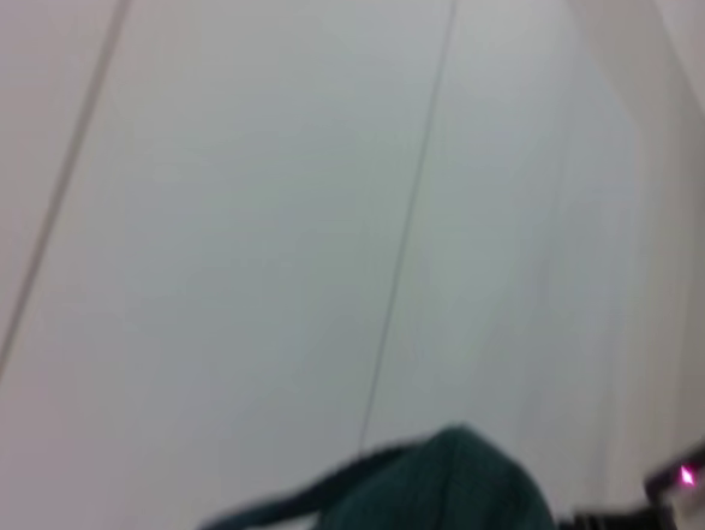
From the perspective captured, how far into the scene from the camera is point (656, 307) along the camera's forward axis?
1.338 meters

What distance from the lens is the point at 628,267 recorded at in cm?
122.9

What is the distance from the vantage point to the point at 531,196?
3.129 ft

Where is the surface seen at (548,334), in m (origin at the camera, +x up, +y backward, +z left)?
(-0.096, -1.009, -0.269)

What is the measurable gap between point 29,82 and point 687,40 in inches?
52.15

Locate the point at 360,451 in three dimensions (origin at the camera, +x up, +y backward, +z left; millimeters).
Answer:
(-181, -711, -8)

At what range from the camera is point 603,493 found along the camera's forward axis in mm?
1179

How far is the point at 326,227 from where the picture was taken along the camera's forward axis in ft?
2.151

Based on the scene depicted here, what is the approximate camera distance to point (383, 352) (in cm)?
72.8

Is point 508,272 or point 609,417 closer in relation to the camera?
point 508,272

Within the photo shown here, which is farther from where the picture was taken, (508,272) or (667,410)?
(667,410)

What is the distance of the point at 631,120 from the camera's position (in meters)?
1.211

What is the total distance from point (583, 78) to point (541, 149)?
0.172 m

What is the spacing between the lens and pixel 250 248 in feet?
1.930

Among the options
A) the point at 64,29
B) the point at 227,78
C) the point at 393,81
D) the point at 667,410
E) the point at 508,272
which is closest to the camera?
the point at 64,29

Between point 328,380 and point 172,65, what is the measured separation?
0.306 metres

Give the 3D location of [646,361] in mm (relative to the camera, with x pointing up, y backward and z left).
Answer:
(-170, -1307, -520)

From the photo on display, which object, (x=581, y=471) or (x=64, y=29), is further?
(x=581, y=471)

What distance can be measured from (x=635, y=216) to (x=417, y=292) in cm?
63.8

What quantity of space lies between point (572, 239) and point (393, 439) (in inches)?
18.29

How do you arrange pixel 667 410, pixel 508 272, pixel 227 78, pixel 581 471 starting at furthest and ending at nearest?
1. pixel 667 410
2. pixel 581 471
3. pixel 508 272
4. pixel 227 78

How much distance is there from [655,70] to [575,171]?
37.7 cm

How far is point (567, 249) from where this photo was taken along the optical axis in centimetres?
104.2
